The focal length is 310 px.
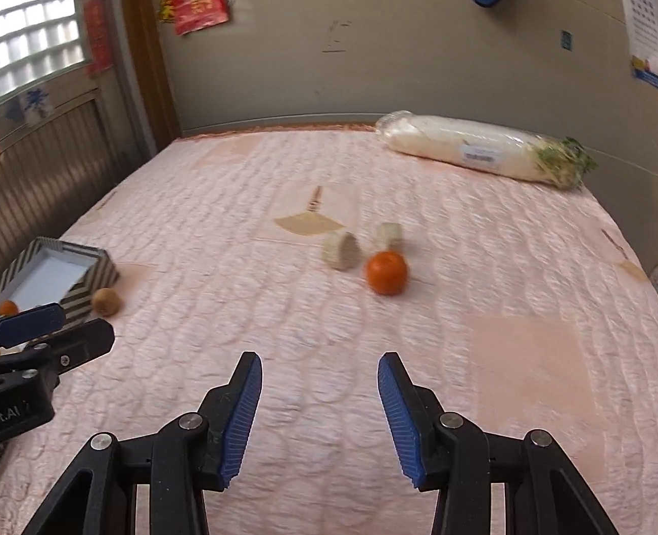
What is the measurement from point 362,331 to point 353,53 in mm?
652

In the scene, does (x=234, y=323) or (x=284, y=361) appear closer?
(x=284, y=361)

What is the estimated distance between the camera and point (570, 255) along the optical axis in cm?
25.7

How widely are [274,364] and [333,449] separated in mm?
71

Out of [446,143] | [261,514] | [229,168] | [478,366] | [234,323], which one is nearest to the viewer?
[261,514]

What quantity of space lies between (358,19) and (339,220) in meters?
0.55

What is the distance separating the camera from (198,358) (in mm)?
205

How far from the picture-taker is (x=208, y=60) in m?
0.64

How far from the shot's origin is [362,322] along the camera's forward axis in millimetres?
223

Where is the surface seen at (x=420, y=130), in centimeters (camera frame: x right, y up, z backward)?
(13.0, 19.4, -39.6)

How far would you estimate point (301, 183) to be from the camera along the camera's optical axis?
39.5 cm

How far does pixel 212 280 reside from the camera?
26.8cm

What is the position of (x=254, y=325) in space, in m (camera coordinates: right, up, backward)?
(-0.055, -0.044, -0.226)

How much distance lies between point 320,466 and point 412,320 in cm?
12.2

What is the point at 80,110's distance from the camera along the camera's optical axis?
466 mm

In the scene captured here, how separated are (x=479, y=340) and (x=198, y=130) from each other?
0.87 m

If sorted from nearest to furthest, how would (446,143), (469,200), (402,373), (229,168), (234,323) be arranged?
(402,373), (234,323), (469,200), (446,143), (229,168)

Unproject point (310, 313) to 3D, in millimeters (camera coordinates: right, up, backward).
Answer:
(-14, -34, -232)

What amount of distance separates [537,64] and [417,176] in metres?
0.52

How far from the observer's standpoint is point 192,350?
0.21 m

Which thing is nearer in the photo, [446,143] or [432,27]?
[446,143]

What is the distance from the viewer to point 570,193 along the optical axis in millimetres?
348

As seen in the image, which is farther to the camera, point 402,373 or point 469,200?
point 469,200
